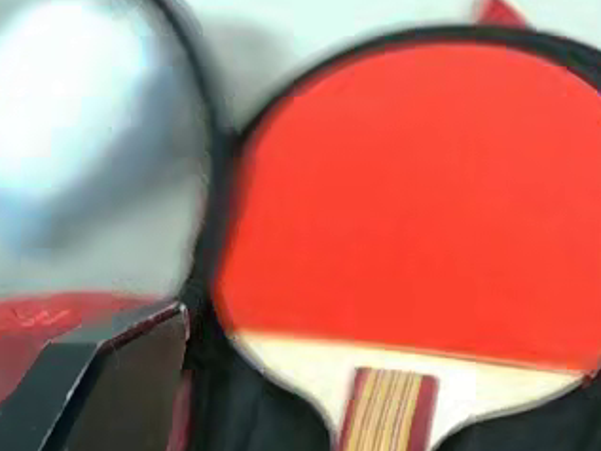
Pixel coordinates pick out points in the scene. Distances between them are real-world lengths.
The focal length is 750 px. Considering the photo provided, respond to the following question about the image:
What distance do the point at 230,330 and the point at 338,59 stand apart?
12.0cm

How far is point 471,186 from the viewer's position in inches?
9.46

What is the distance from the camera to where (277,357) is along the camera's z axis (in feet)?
0.72

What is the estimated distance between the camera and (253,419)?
0.21 metres

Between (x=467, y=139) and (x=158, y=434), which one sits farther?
(x=467, y=139)

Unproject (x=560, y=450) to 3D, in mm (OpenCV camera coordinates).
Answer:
(68, 59, 190)

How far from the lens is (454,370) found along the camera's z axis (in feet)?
0.68

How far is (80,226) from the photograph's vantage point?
0.886ft

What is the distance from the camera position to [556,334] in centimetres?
20.5

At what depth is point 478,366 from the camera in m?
0.20

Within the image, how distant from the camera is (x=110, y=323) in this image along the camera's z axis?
8.7cm

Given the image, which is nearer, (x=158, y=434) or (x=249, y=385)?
(x=158, y=434)

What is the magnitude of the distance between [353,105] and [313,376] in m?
0.10

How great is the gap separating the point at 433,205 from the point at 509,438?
79mm

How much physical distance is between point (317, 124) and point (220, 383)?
0.10 meters

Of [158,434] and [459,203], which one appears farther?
[459,203]

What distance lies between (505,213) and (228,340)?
0.309 ft

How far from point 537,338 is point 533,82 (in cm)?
9.8

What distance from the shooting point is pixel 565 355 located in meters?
0.20

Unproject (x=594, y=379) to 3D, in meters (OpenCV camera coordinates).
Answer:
(0.080, 0.042, 0.197)

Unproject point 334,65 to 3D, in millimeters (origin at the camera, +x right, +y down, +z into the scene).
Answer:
(13, -61, 288)
